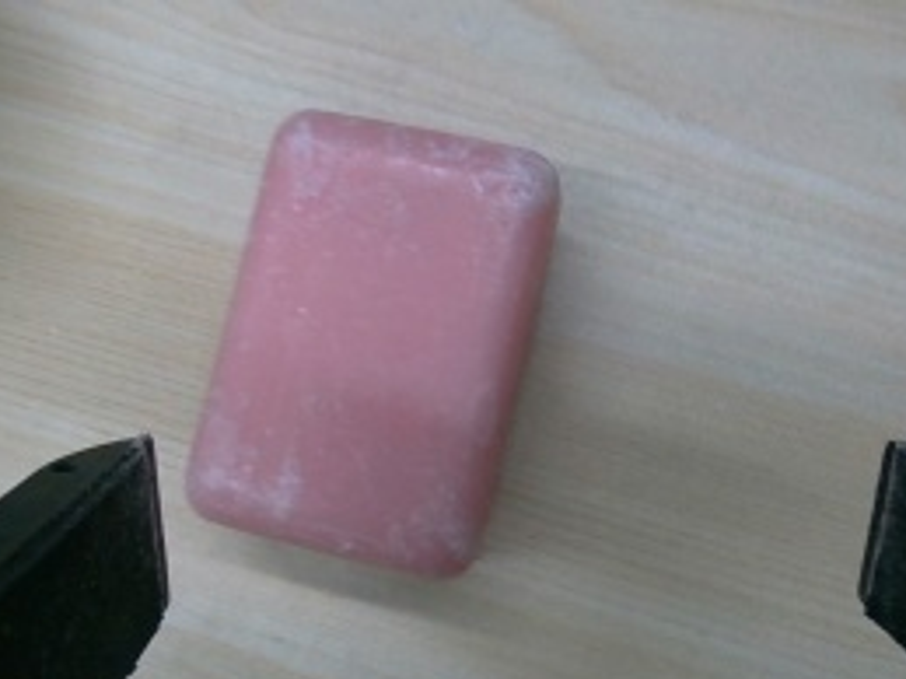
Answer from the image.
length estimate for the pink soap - 7.5 centimeters
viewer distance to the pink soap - 13.0 centimeters
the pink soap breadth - 5.2 centimeters
